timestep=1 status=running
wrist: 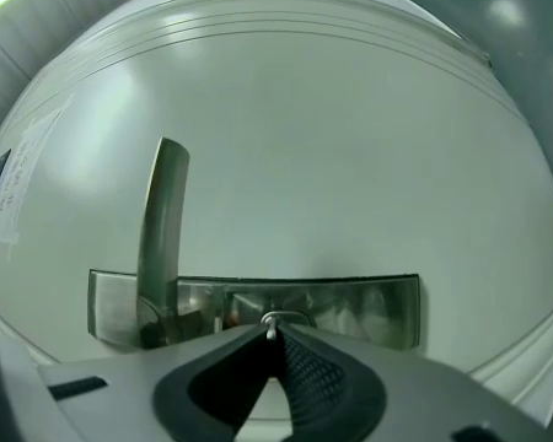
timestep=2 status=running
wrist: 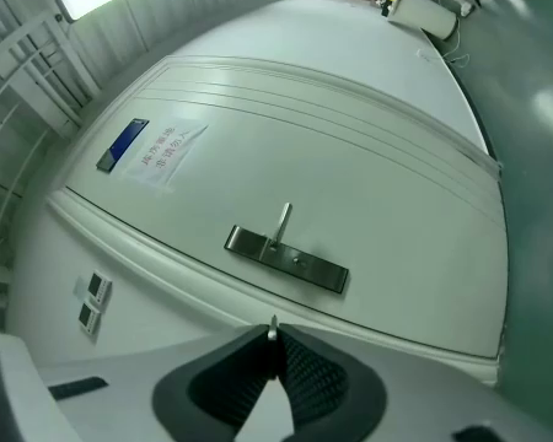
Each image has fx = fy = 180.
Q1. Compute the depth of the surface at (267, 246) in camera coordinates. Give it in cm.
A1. 47.3

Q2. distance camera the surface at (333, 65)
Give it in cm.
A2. 83.1

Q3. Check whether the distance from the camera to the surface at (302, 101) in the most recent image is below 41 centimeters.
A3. No

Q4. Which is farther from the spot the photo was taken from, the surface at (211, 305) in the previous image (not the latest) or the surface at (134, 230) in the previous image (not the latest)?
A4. surface at (134, 230) in the previous image (not the latest)

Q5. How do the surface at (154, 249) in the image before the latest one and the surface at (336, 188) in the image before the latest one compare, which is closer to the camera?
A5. surface at (154, 249) in the image before the latest one

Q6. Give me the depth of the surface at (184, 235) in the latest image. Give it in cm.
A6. 49.1

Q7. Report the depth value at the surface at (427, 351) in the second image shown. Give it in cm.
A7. 37.7

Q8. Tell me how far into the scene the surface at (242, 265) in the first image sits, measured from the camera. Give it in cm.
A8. 14.9

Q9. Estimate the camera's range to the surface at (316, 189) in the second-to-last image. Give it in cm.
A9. 17.2

